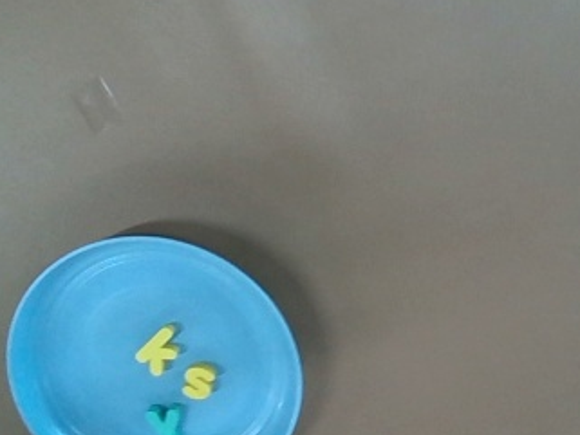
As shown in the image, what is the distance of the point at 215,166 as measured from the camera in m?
0.45

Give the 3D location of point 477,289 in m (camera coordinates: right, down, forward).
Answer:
(0.124, 0.048, 0.455)

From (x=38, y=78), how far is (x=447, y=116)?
254mm

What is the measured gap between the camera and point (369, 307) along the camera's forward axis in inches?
18.28

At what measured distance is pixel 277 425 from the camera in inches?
18.72

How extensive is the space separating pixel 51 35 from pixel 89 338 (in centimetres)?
19.9

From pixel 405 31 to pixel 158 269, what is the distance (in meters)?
0.22

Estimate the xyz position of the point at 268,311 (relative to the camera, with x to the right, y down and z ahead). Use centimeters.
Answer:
(-1.4, 6.1, 45.3)

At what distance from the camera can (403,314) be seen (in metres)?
0.46

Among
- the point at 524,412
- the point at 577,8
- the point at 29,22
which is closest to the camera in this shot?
the point at 577,8

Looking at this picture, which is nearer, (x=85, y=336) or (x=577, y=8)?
(x=577, y=8)

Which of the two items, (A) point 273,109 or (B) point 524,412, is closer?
(A) point 273,109

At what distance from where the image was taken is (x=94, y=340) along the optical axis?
1.581 feet

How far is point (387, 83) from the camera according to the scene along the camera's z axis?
428mm

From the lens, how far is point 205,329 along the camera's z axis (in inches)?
18.64

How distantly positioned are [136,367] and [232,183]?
0.483ft

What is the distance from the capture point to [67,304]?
1.550 feet

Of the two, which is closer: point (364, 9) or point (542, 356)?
point (364, 9)

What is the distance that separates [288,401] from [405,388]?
8.2 centimetres

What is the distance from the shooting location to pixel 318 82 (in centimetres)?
43.1

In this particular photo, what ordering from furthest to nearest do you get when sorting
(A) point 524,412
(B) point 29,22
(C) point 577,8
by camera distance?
(A) point 524,412 > (B) point 29,22 > (C) point 577,8

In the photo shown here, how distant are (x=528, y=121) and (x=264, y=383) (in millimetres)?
243

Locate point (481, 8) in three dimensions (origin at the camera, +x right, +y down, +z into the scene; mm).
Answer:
(113, -123, 412)
